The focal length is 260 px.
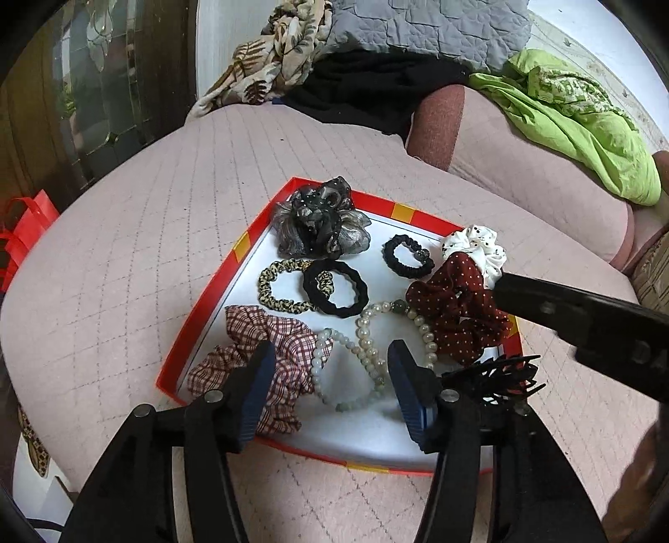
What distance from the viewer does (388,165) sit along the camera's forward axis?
0.430 metres

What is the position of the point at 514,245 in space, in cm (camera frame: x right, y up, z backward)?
(29.5, 5.5, -34.0)

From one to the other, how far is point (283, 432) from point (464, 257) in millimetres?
195

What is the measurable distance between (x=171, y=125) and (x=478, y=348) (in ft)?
3.738

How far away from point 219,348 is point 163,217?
0.222m

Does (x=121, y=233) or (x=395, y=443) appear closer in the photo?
(x=395, y=443)

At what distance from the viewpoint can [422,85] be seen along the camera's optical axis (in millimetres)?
442

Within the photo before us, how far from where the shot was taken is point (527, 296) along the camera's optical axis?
0.298 ft

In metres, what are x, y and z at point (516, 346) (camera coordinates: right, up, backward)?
(0.168, -0.061, -0.187)

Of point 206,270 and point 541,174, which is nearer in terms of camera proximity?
point 206,270

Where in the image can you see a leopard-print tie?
(276, 284)

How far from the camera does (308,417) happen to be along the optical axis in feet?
0.501

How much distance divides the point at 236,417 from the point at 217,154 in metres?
0.445

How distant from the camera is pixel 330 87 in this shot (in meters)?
0.503

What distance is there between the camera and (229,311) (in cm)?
16.3

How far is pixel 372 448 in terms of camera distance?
0.144 meters

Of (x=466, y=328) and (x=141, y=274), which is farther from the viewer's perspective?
(x=141, y=274)

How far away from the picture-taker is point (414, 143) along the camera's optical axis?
1.709 feet
